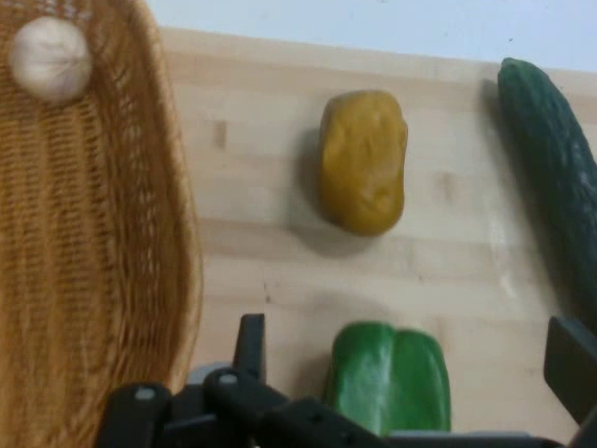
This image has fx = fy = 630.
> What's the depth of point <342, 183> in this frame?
37.2 cm
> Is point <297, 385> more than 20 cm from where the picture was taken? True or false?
True
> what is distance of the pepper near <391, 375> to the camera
33.6 cm
